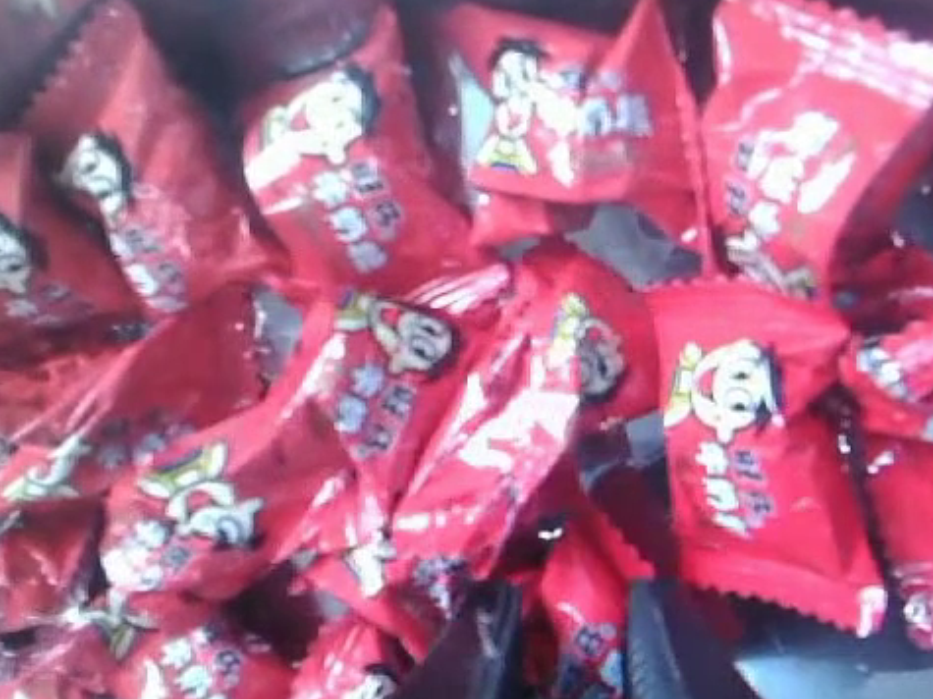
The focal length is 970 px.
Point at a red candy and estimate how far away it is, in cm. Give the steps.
Location: (767, 511)
Endpoints: (739, 286), (785, 605)
Size in pixels = sqrt((785 - 739)^2 + (605 - 286)^2) = 322 px
Physical size ≈ 4.0 cm
Depth = focal length * physical size / size in pixels = 970 * 4.0 / 322 = 12.0 cm
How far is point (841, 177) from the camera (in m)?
0.095
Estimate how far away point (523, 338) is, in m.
0.116
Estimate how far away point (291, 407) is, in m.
0.114
